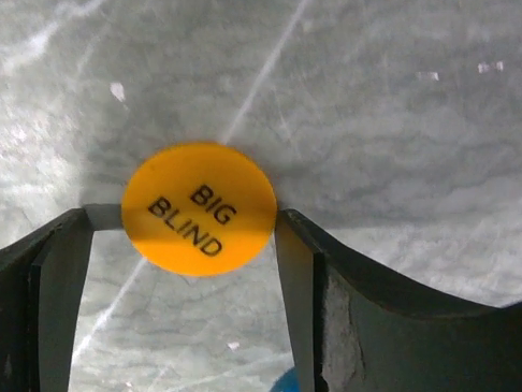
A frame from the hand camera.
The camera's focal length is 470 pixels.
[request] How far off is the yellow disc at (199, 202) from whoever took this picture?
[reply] That's 0.144 m.
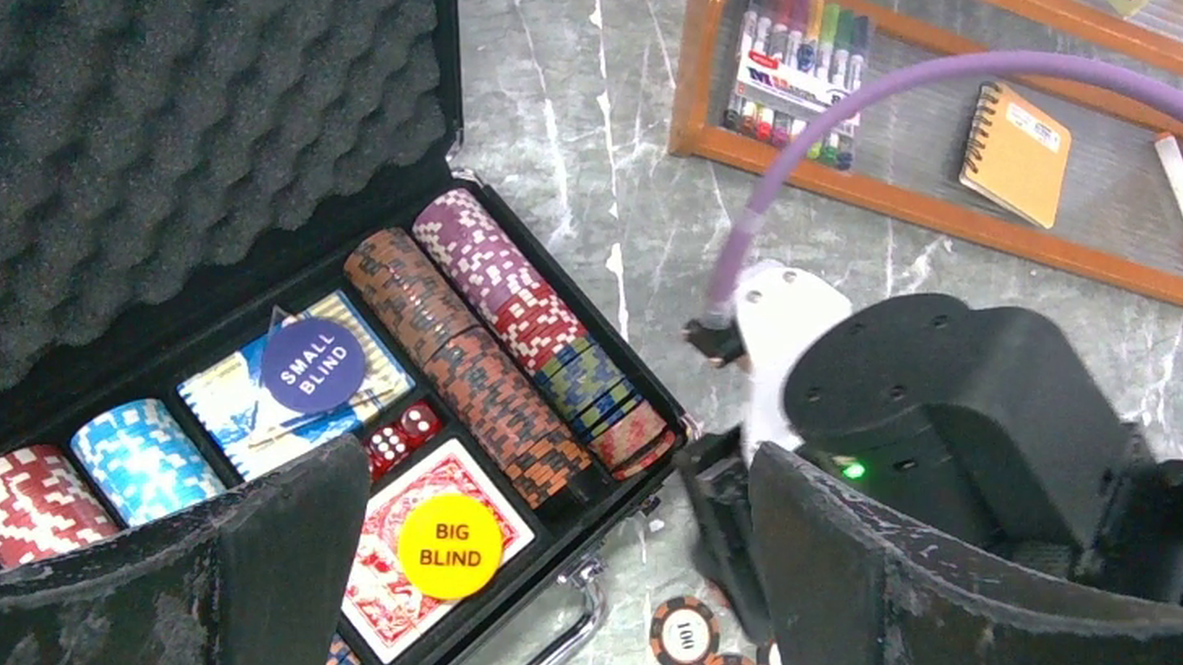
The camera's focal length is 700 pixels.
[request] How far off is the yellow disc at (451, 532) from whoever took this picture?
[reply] That's 0.331 m.
